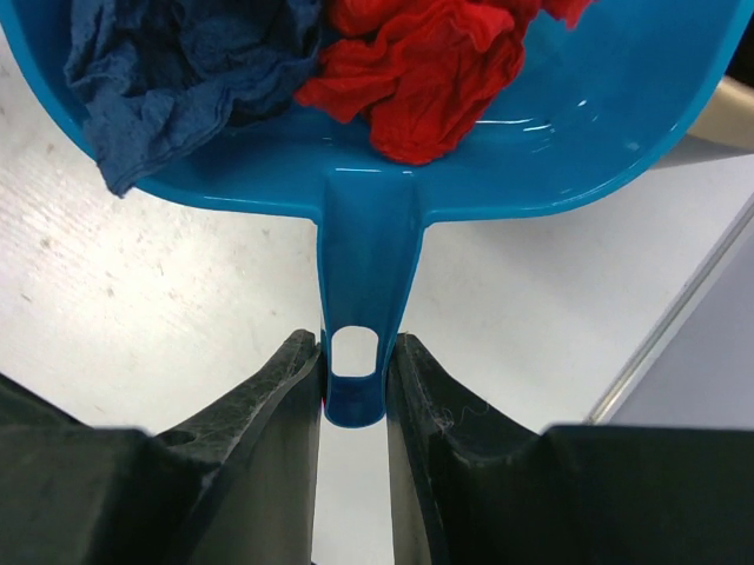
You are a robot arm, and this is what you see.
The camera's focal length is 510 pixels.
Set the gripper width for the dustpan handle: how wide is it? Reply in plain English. Close to 0.8in.
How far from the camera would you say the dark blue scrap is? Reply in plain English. Close to 3.4in.
